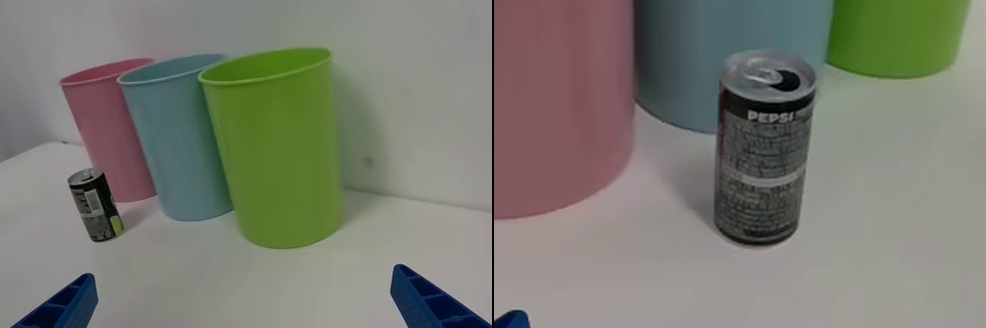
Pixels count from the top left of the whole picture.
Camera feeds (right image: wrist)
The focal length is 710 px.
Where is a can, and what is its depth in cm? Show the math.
Location: (763, 150)
Opposite edges: (757, 246), (770, 52)
Apparent span = sqrt((770 - 757)^2 + (246 - 52)^2) = 194 px
Physical span: about 11.2 cm
Distance = focal length * physical span / apparent span = 710 * 11.2 / 194 = 41.0 cm
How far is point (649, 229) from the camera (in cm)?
42.0
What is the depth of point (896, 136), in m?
0.530
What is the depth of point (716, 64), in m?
0.480
